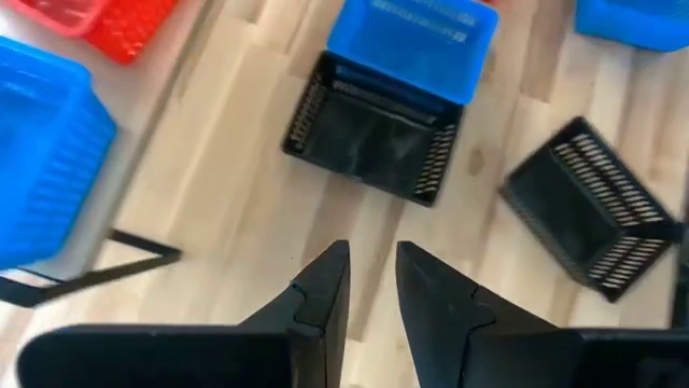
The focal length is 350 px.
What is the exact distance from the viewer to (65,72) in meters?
0.174

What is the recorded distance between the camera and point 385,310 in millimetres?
364

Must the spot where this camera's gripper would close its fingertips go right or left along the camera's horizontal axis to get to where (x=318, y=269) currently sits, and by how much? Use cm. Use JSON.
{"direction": "left", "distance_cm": 1.7}

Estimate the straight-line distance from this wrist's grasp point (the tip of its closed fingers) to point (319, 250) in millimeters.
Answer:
263

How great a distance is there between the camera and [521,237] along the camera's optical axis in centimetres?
38.8

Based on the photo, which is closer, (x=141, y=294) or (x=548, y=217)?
(x=141, y=294)

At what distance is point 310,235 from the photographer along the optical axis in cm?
36.9

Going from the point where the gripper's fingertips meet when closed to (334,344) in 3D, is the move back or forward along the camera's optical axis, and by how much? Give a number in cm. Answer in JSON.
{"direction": "back", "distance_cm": 4.7}

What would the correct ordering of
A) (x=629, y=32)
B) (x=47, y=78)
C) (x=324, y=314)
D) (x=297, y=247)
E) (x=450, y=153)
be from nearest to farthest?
(x=324, y=314) → (x=47, y=78) → (x=450, y=153) → (x=297, y=247) → (x=629, y=32)

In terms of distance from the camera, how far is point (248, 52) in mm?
396

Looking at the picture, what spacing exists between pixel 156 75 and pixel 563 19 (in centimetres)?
47.7

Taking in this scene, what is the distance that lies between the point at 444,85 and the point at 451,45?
5.3cm

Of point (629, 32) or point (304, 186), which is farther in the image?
point (629, 32)

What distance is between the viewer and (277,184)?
1.229 ft

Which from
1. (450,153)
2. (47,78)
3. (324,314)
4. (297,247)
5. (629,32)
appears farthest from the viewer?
(629,32)

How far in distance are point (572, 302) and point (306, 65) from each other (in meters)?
0.399

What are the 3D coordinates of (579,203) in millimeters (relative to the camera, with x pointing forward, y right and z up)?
(398, 268, -7)

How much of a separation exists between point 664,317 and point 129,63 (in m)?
0.569

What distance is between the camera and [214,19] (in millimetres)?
399

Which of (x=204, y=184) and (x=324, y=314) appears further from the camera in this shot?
(x=204, y=184)

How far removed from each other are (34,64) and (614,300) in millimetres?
471

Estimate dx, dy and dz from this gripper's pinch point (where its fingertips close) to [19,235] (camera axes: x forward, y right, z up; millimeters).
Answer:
(57, -168, 1)

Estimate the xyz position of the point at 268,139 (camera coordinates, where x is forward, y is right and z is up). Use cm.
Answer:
(38.2, -8.6, 6.3)

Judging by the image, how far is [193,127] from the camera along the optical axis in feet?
1.235

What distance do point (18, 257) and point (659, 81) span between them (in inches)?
25.31

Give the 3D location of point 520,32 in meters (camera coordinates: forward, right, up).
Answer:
(0.431, 0.217, 0.205)

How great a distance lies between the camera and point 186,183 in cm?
36.7
